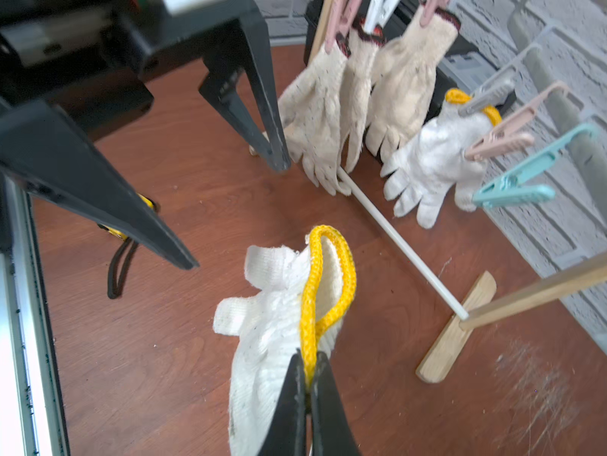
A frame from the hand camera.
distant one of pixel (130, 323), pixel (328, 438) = pixel (130, 323)
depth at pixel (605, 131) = 360mm
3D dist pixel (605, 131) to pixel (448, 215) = 235mm
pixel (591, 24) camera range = 336mm
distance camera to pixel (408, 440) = 307mm
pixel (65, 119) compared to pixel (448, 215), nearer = pixel (65, 119)
